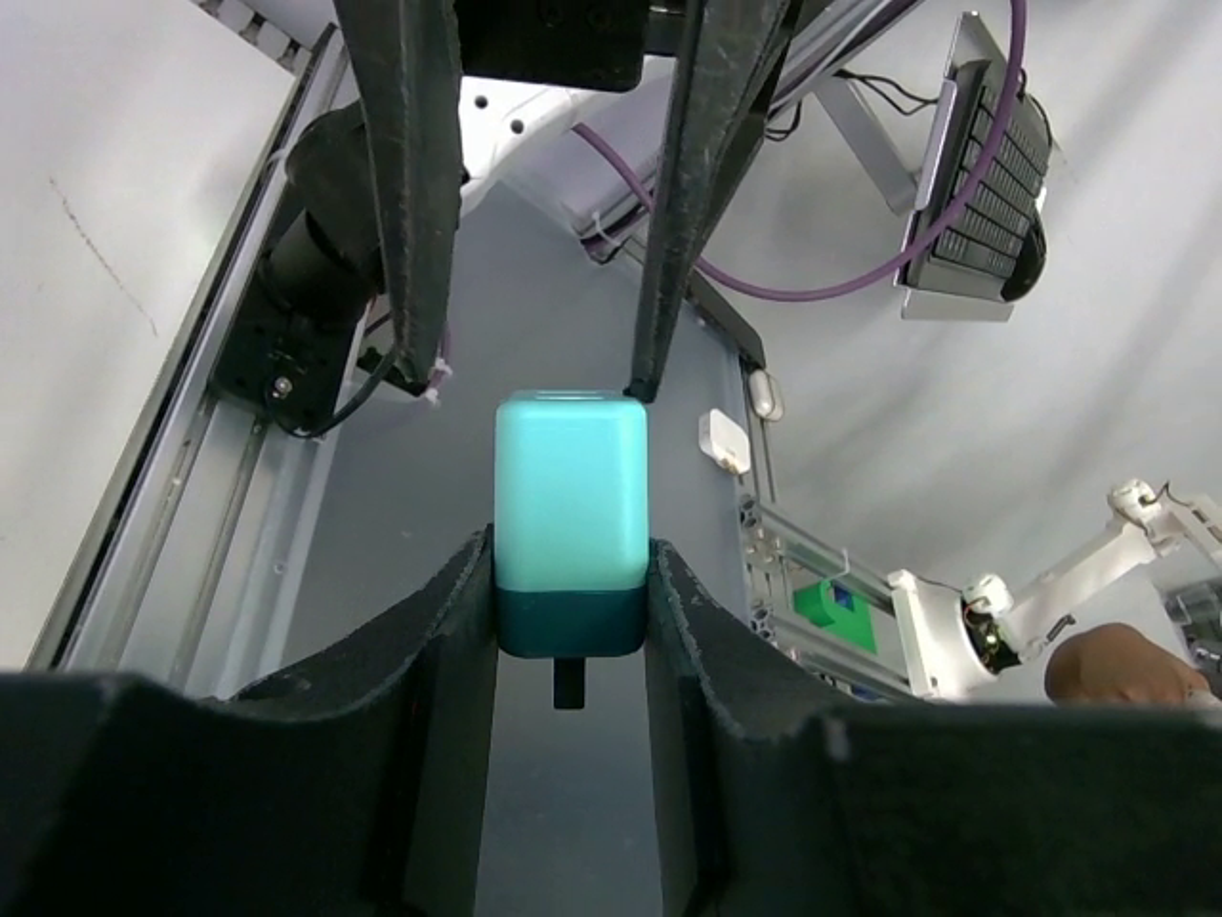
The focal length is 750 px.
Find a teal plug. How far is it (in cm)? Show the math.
Pixel: (569, 533)
Endpoints: (495, 526), (648, 526)
Apparent span = 648 - 495 = 153 px
Physical span ~ 2.5 cm
Depth = focal length * physical span / apparent span = 750 * 2.5 / 153 = 12.3 cm
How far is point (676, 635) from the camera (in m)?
0.096
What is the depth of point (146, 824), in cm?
3.0
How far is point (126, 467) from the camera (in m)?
0.369
